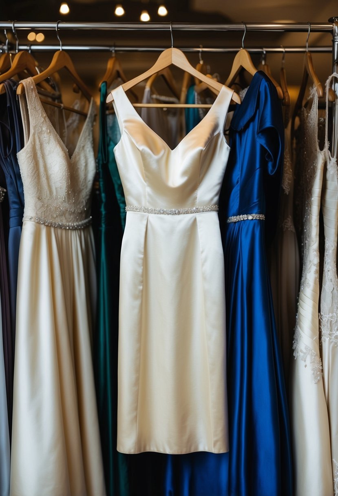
Depth reading at the wooden hanger @ (179, 63)? [feet] Round it. Reply in plain English.
=> I'd say 6 ft.
